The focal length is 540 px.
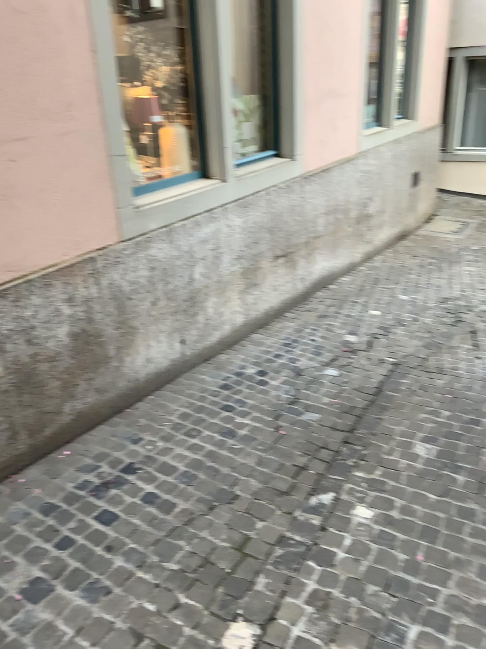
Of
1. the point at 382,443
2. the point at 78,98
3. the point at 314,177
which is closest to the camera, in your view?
the point at 78,98

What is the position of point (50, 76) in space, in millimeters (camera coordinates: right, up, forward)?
(-836, 1054, 2363)

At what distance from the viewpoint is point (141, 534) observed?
7.27 feet

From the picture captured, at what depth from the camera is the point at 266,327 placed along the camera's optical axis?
4.36 metres

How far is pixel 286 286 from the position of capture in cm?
453

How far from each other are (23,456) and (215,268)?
170cm

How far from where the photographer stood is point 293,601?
75.7 inches

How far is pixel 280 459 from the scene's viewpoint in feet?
9.06

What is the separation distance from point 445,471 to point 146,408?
5.47ft

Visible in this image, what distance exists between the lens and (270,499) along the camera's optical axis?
245 centimetres

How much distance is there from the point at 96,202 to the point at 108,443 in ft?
4.08

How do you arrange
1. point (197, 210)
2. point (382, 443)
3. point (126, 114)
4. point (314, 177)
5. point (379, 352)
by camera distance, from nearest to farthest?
point (382, 443) < point (126, 114) < point (197, 210) < point (379, 352) < point (314, 177)

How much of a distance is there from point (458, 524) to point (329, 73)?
12.4 ft

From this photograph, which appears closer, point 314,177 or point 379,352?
point 379,352

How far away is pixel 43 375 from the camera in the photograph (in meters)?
2.58

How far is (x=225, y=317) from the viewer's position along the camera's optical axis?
384 cm

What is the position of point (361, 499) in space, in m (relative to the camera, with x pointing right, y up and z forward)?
(0.54, -0.82, 2.44)

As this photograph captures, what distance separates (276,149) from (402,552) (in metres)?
3.36

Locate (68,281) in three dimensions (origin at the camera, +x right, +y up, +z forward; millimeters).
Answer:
(-845, 175, 2633)

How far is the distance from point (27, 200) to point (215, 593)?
179 cm

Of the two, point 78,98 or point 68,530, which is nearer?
point 68,530

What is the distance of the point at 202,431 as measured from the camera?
2.99 metres

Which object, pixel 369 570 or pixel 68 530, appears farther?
pixel 68 530
